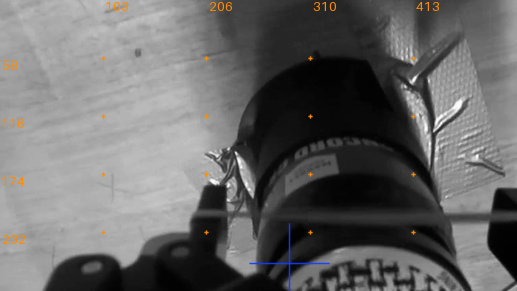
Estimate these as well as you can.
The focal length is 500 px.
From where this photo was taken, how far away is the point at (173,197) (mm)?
300 mm

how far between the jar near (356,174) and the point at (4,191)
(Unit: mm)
228 mm

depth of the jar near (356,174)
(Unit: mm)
185 mm

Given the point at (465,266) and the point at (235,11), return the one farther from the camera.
The point at (465,266)

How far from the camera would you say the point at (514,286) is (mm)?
309 mm

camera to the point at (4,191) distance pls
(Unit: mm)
307 mm

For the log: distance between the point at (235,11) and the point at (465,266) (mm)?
206 mm

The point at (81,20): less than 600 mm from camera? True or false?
True

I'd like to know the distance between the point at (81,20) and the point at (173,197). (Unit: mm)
113 mm

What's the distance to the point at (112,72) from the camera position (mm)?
267 mm

